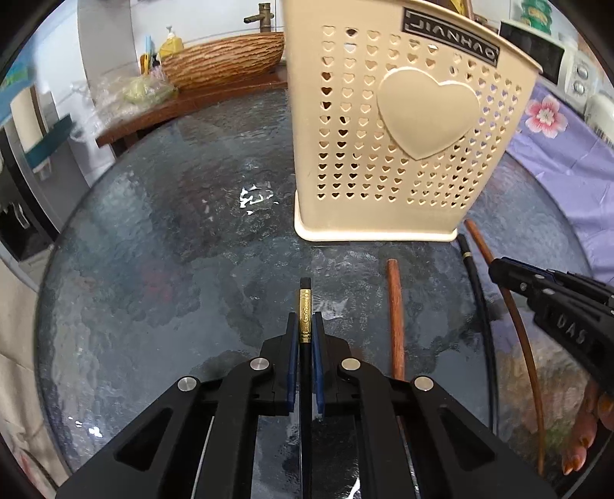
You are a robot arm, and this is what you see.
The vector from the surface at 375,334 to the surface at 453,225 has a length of 10.5 cm.
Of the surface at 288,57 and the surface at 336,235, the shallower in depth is the surface at 288,57.
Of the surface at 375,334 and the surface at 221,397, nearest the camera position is the surface at 221,397.
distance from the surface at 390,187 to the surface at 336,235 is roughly 5.1 cm
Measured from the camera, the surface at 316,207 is 14.4 cm away.
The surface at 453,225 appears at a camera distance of 15.6 cm.
